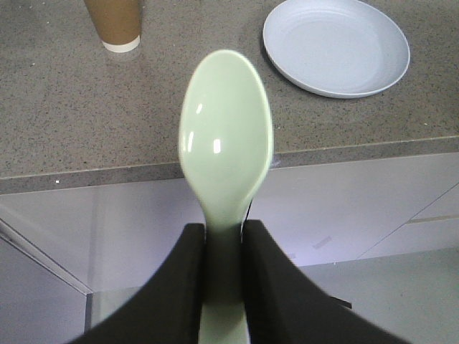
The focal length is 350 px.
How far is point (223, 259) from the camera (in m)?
0.115
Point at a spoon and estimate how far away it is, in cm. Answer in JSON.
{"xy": [225, 135], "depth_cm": 12.4}
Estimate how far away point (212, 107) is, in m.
0.125
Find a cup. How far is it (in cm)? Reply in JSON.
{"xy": [115, 18], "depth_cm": 48.7}
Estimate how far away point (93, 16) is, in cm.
49.2
